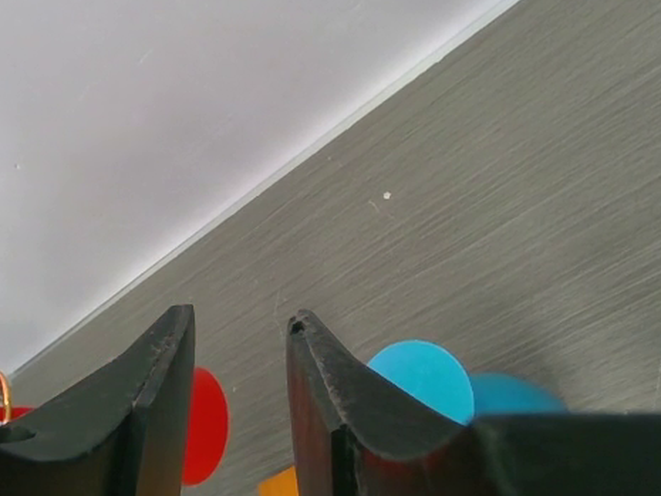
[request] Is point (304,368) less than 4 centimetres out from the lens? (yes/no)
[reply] no
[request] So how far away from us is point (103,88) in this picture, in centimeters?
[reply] 58.1 centimetres
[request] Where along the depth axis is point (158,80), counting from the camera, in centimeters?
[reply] 59.2 centimetres
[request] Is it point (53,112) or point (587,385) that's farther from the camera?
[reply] point (53,112)
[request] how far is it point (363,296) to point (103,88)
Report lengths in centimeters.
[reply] 32.6 centimetres
